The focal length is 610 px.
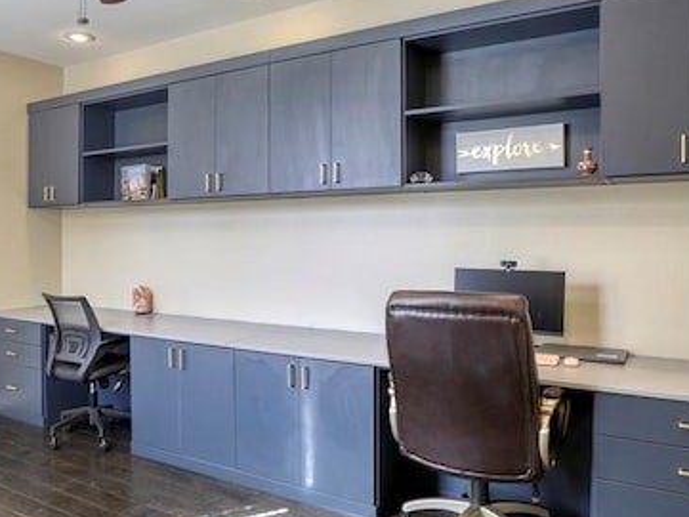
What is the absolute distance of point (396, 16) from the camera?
136 inches

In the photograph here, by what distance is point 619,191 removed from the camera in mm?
2926

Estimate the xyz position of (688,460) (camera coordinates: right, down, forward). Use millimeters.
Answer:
(1215, 715, 2229)

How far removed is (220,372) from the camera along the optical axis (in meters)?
3.30

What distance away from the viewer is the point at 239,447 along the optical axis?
326 centimetres

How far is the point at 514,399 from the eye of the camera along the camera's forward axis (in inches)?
88.5

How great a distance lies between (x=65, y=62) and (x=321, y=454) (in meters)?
3.92

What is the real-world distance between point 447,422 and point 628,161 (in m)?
1.32

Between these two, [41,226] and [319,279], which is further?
[41,226]

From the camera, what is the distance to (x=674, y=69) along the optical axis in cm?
248

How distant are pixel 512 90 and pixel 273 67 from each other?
134cm

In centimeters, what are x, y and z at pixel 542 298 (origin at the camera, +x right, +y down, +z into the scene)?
(93, 18, 289)

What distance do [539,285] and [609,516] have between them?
1.00 metres

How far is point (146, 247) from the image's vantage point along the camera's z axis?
15.0 ft

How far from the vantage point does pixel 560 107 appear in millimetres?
2955

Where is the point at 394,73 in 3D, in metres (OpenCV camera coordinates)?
(0.25, -0.95, 3.08)

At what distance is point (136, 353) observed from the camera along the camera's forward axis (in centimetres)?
366

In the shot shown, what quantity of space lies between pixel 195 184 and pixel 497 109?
1.90 m

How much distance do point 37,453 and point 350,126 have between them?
9.04 feet

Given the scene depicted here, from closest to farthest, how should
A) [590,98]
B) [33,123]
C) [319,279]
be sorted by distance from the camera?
[590,98] → [319,279] → [33,123]

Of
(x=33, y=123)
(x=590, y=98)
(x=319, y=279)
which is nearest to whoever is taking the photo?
(x=590, y=98)

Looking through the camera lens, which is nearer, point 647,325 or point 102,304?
point 647,325
